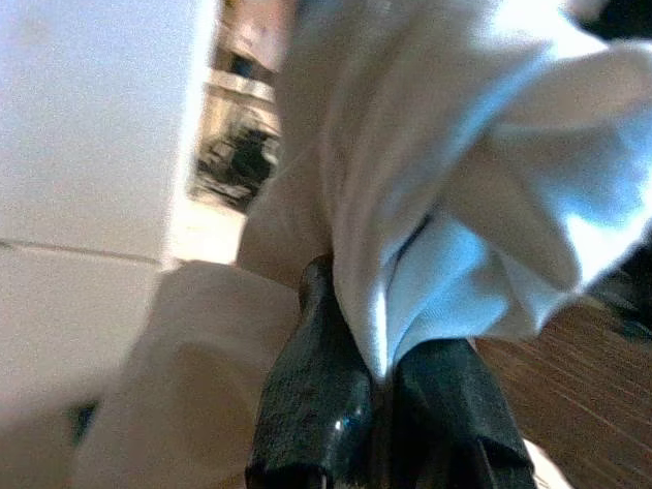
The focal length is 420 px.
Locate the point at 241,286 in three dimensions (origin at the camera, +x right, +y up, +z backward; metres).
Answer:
(-0.022, -0.011, -0.110)

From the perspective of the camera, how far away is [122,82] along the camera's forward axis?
27.3cm

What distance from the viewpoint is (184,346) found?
98 mm

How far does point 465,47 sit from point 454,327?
0.042 m

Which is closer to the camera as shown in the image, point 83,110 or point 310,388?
point 310,388

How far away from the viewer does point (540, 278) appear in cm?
6.0

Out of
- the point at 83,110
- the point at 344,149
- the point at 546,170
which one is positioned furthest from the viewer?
the point at 83,110

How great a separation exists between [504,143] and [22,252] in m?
0.335

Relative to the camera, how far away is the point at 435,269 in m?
0.060

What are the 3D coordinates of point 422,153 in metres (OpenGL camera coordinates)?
(0.013, 0.013, -0.058)

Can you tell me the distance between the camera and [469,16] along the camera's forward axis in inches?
2.63

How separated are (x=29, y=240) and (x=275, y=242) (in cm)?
26.5

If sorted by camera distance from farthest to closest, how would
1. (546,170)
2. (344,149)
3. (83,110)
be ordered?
1. (83,110)
2. (344,149)
3. (546,170)

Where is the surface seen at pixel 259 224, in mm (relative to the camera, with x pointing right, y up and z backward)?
(-18, 5, -113)

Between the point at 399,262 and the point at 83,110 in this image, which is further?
the point at 83,110

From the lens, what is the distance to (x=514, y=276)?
0.202 ft

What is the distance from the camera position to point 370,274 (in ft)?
0.199

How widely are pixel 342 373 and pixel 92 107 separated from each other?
28.6 cm

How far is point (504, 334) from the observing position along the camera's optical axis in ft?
0.216

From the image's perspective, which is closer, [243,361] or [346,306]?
[346,306]

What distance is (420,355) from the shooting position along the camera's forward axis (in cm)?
6.1

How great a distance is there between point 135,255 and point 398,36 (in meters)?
0.302
